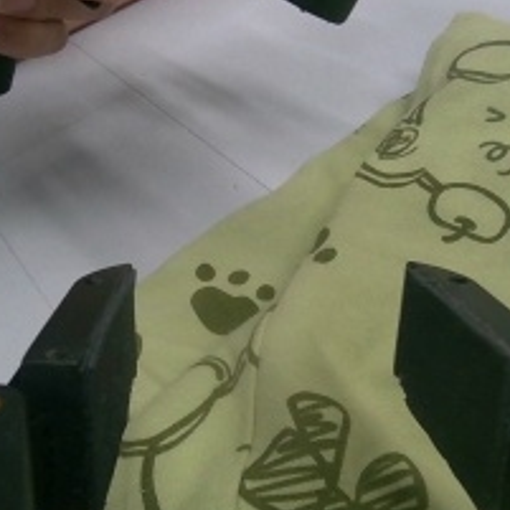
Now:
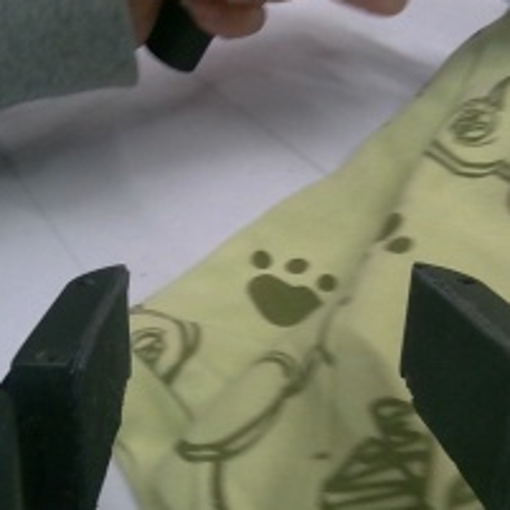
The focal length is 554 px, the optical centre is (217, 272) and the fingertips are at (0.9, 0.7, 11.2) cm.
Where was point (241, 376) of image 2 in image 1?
[177, 379]
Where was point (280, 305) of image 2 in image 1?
[219, 315]
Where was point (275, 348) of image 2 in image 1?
[211, 354]
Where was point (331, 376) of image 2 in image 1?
[256, 376]
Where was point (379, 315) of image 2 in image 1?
[303, 320]
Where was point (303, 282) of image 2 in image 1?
[243, 293]
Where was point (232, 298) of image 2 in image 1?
[176, 309]
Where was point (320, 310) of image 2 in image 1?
[255, 318]
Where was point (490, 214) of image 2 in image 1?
[411, 221]
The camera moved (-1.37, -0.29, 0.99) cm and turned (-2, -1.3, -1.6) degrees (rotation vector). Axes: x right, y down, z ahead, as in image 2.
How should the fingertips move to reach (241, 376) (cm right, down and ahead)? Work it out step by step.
Same point in image 1: (177, 379)
Lens distortion: small
Without the rotation = (177, 379) rotated by (2, 1.3, 1.6) degrees = (187, 358)
Disparity in x = 187 - 241 = -54 px
Pixels from centre = 187 - 217 = -30 px
Depth = (focal length * move right - pixels from centre * move ahead) / disparity = (554 * (-1.37) - (-30) * 0.99) / (-54) = (-758.98 - (-29.7)) / (-54) = -729.28 / (-54) = 13.5 cm
Right of the camera = (x - centre x) * depth / focal length = (241 - 217) * 13.5 / 554 = 0.6 cm
Down from the camera = (y - centre y) * depth / focal length = (376 - 272) * 13.5 / 554 = 2.5 cm
From the fingertips = (right, down, depth) - fingertips = (0.6, 2.5, 13.5) - (0.9, 0.7, 11.2) = (-0.3, 1.8, 2.3) cm
Between the fingers? no
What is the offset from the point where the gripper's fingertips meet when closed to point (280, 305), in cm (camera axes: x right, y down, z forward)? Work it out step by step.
Same point in image 1: (219, 315)
Lens distortion: small
Without the rotation = (219, 315) rotated by (2, 1.3, 1.6) degrees = (231, 296)
Disparity in x = 231 - 280 = -49 px
Pixels from centre = 231 - 217 = 14 px
Depth = (focal length * move right - pixels from centre * move ahead) / disparity = (554 * (-1.37) - 14 * 0.99) / (-49) = (-758.98 - 13.86) / (-49) = -772.84 / (-49) = 15.8 cm
Right of the camera = (x - centre x) * depth / focal length = (280 - 217) * 15.8 / 554 = 1.8 cm
Down from the camera = (y - centre y) * depth / focal length = (305 - 272) * 15.8 / 554 = 0.9 cm
From the fingertips = (right, down, depth) - fingertips = (1.8, 0.9, 15.8) - (0.9, 0.7, 11.2) = (0.9, 0.2, 4.6) cm
Between the fingers? no
